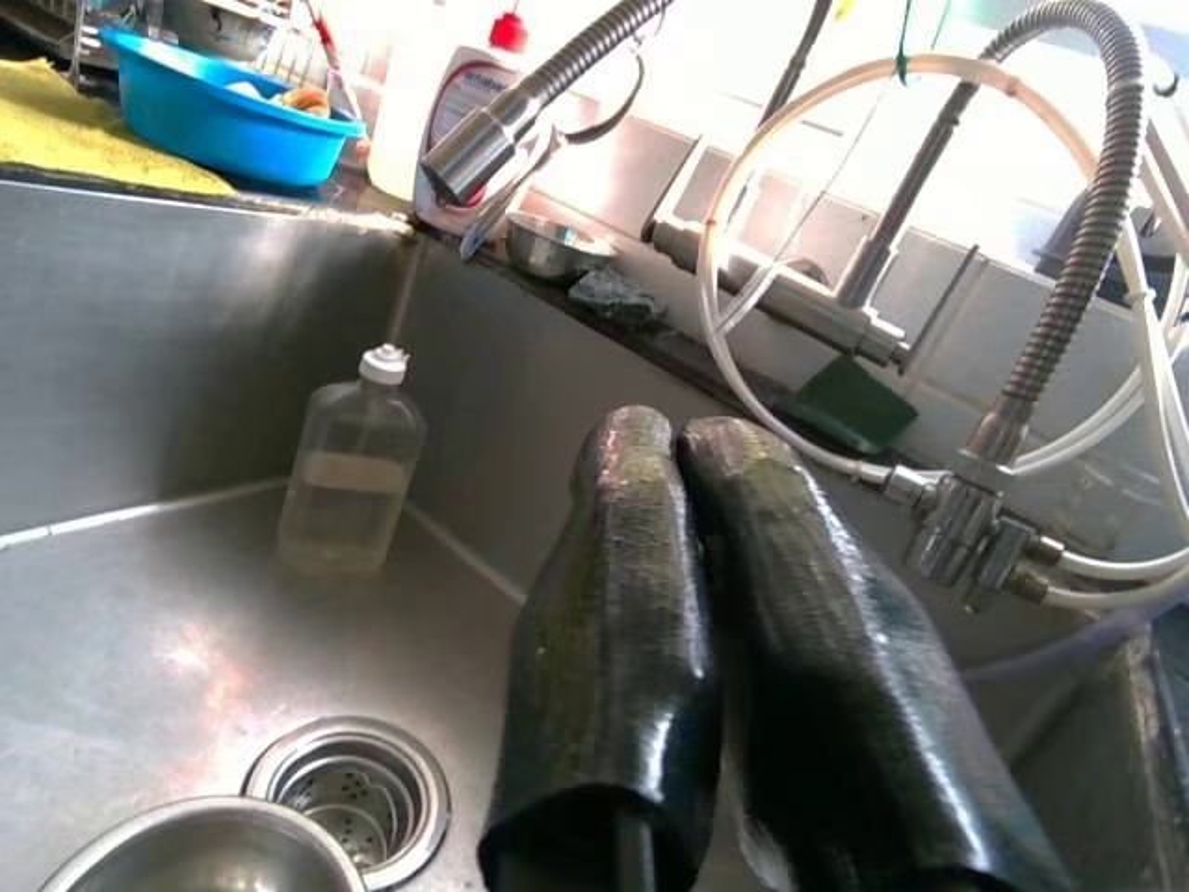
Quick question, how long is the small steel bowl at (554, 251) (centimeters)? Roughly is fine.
7 cm
